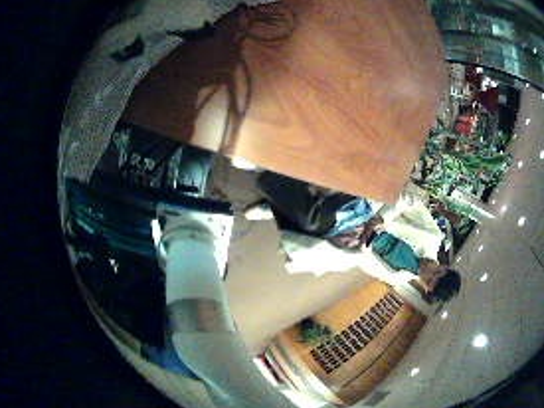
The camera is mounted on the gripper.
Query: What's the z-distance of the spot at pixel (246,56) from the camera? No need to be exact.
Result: 109 millimetres.
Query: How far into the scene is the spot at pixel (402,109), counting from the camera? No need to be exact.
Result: 191 millimetres.
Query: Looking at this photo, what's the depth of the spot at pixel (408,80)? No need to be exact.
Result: 148 millimetres.
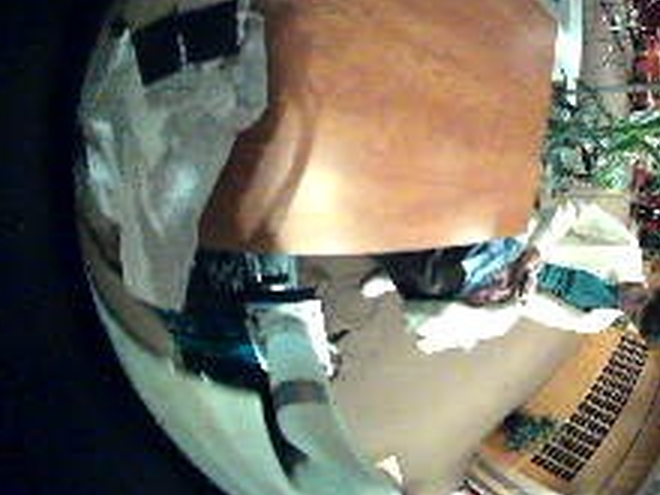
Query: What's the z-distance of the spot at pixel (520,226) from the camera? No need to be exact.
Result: 398 millimetres.
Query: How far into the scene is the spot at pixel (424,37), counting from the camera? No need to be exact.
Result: 228 millimetres.
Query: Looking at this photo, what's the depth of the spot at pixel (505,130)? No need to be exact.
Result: 296 millimetres.
